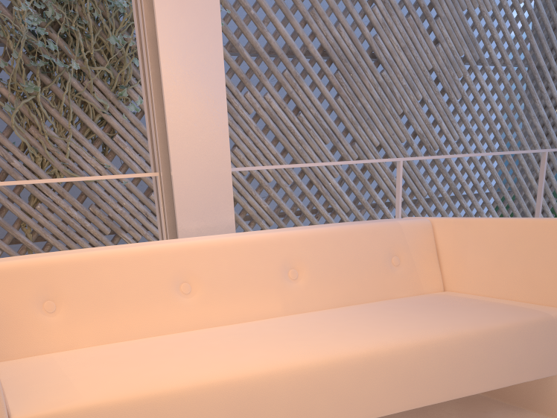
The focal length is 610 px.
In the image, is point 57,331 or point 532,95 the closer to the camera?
point 57,331

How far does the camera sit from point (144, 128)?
3.17m

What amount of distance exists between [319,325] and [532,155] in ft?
13.4

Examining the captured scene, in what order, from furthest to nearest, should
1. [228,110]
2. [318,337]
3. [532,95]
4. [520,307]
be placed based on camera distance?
[532,95] → [228,110] → [520,307] → [318,337]

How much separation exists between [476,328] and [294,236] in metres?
0.41

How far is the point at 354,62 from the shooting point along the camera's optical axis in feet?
12.6

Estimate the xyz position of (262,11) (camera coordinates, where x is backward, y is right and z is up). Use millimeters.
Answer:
(-4976, -123, 1238)

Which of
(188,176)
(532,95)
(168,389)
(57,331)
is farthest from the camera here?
(532,95)

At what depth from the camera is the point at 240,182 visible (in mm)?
3461

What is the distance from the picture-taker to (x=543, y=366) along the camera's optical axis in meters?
1.06

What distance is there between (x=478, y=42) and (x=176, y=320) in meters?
3.80

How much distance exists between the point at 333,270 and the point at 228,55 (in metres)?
2.32

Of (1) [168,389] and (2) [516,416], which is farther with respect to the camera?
(2) [516,416]

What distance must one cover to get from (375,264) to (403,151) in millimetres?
2837

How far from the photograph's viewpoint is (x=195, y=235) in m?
1.56

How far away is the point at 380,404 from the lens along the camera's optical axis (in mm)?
901

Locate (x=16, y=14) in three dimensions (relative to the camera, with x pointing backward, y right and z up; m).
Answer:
(-2.92, -1.07, 0.74)

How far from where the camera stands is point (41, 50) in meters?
2.90

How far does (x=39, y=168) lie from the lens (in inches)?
114

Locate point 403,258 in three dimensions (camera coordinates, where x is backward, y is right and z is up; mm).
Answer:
(-1356, 261, -101)

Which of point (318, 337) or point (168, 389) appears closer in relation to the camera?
point (168, 389)

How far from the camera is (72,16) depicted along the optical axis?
301 centimetres

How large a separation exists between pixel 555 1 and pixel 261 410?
465cm
